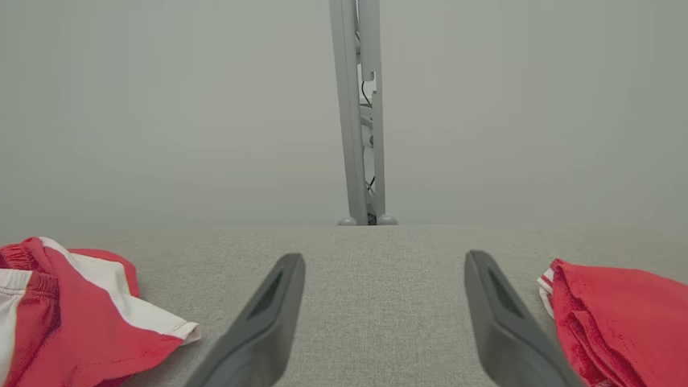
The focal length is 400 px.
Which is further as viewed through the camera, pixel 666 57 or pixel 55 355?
pixel 666 57

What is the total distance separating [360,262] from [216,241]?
0.169m

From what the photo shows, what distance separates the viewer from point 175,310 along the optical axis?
0.315 metres

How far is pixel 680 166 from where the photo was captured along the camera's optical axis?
25.76 inches

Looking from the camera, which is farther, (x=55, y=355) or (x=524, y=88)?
(x=524, y=88)

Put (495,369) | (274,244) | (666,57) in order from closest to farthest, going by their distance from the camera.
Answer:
1. (495,369)
2. (274,244)
3. (666,57)

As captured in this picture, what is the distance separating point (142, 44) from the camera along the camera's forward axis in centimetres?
68.1

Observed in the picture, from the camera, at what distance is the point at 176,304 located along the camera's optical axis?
32.4 centimetres

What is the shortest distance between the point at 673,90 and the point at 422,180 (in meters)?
0.433

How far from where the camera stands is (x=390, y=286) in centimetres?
32.6

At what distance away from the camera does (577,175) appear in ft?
2.250

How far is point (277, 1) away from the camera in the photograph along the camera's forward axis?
2.090ft

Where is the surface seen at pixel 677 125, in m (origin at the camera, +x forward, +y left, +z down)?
(0.629, -0.562, -0.117)

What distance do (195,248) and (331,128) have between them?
1.158 ft

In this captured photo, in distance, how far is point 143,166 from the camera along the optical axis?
76.4 cm

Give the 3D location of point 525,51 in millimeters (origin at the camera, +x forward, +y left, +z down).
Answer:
(621, -285, -222)

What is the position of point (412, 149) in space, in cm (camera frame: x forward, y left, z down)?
(70.9, -12.1, -7.8)

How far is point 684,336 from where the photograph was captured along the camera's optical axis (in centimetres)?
20.5

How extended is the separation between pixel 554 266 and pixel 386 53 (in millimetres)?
466

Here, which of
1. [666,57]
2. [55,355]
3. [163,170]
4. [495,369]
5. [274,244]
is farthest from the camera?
[163,170]

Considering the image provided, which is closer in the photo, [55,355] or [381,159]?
[55,355]

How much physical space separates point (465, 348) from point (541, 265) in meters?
0.142

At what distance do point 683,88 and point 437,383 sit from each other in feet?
2.252
